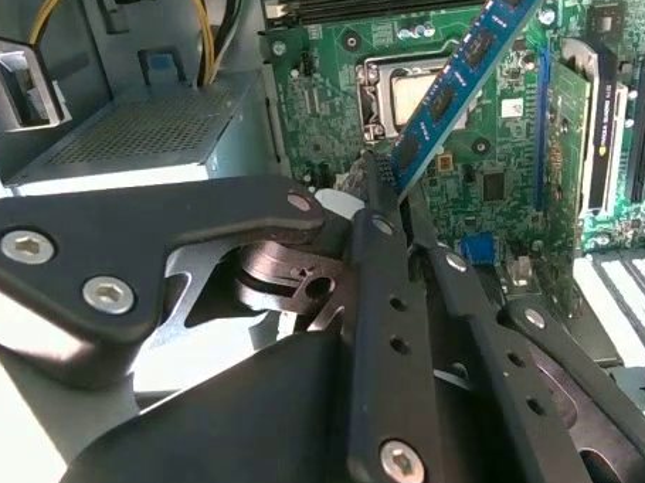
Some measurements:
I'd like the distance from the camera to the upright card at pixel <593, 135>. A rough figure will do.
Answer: About 0.28 m.
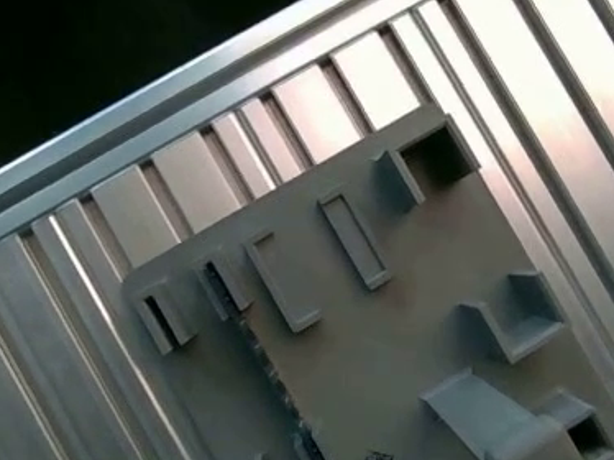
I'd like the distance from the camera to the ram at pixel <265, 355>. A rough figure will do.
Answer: About 0.36 m.
